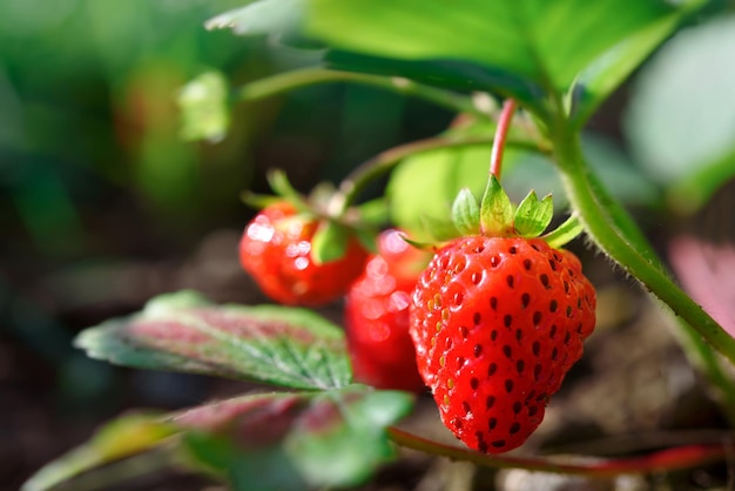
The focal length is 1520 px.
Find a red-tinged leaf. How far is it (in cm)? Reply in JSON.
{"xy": [226, 341], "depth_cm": 27.1}
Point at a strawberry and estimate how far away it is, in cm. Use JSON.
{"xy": [499, 322], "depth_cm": 23.2}
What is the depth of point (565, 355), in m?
0.24
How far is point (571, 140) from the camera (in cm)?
26.1
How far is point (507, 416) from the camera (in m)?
0.23
